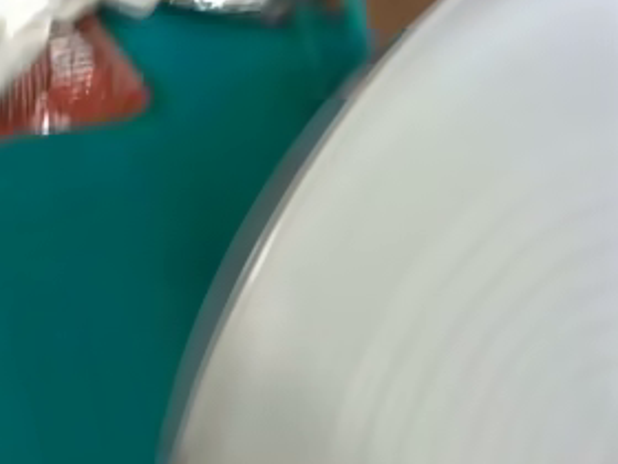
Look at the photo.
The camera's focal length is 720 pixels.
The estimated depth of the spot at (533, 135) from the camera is 12.3 cm.
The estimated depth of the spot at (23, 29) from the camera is 18.3 cm.
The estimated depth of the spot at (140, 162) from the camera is 23.5 cm.
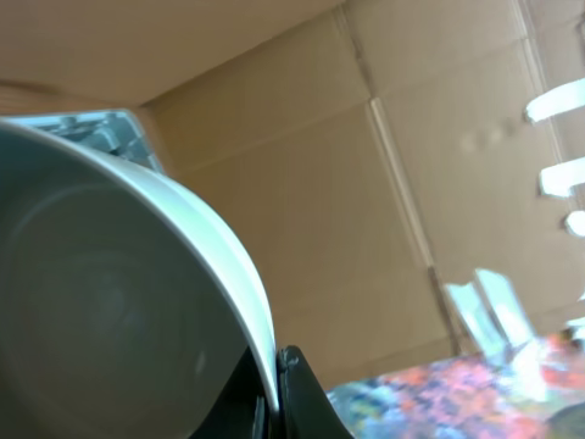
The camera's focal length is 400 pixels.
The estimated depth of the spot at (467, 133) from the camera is 81.8 cm.
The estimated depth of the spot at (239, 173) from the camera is 88.5 cm.
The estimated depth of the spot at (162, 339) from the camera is 12.1 cm.
